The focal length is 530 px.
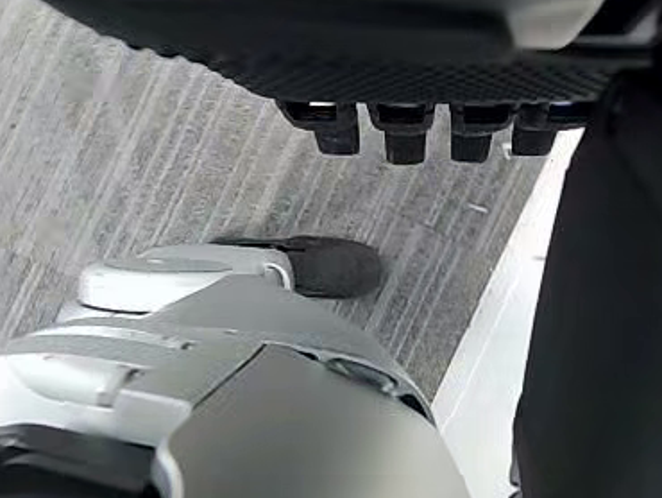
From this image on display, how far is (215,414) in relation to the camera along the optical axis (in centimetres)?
8.1

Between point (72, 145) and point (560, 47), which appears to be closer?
point (560, 47)

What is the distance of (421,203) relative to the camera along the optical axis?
1.967 feet

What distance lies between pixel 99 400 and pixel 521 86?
0.251 ft

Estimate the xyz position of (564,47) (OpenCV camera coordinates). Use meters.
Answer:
(0.026, -0.023, 0.057)

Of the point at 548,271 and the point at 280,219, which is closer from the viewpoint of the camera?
the point at 548,271

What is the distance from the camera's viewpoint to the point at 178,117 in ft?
1.983

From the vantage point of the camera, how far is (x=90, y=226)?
621mm

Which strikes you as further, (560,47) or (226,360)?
(226,360)

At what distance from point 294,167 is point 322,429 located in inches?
21.05

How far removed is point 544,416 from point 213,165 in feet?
1.890

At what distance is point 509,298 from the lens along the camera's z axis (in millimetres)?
524

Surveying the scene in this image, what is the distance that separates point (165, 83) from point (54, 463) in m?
0.581

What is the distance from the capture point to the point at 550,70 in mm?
63

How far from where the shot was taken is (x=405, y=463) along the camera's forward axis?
84 millimetres

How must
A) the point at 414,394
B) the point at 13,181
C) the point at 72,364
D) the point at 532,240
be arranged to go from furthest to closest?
the point at 13,181 → the point at 532,240 → the point at 414,394 → the point at 72,364

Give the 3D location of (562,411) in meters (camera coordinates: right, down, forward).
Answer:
(0.026, 0.019, 0.057)

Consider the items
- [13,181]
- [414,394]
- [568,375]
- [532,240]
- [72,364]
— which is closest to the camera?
[568,375]

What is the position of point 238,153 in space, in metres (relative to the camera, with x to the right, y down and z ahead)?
(-0.096, -0.104, 0.606)

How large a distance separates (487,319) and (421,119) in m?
0.481

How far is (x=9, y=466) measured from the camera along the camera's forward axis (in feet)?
0.239

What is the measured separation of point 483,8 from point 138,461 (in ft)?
0.227

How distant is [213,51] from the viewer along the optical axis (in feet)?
0.220
